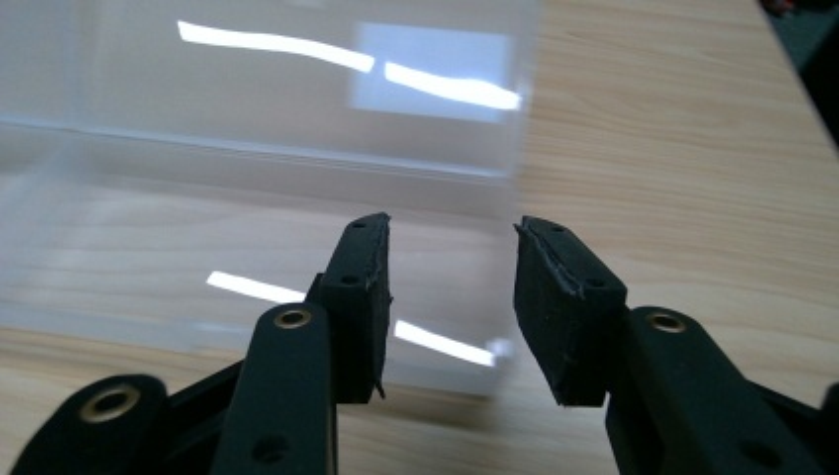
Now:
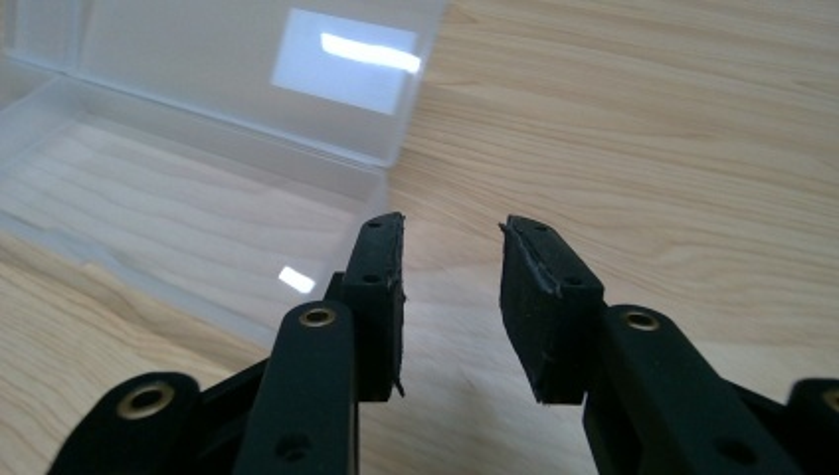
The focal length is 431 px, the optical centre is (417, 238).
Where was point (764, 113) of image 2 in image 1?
[535, 59]
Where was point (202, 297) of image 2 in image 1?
out of view
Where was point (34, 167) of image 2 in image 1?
out of view
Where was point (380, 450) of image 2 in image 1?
hidden
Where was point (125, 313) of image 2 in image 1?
out of view
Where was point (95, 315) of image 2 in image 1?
out of view
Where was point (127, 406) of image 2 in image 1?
on the gripper
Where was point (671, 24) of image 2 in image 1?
out of view
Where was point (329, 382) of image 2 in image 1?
on the gripper
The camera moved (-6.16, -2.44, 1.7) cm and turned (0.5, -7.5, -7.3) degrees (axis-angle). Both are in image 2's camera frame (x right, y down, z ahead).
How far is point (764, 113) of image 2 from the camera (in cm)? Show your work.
In image 1: (535, 59)
Lens distortion: small
Without the rotation = (535, 59) rotated by (-0.5, 7.5, 7.3) degrees = (621, 75)
Shift in x = 621 − 764 = -143 px
Pixels from centre = 621 − 417 = 204 px
Depth = (focal length × move right − pixels from centre × move ahead) ÷ shift = (431 × (-6.16) − 204 × 1.7) ÷ (-143) = (-2654.96 − 346.8) ÷ (-143) = -3001.76 ÷ (-143) = 21.0 cm
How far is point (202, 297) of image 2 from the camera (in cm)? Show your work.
In image 1: out of view, so can't triangulate
Depth by eye ≈ 14.9 cm
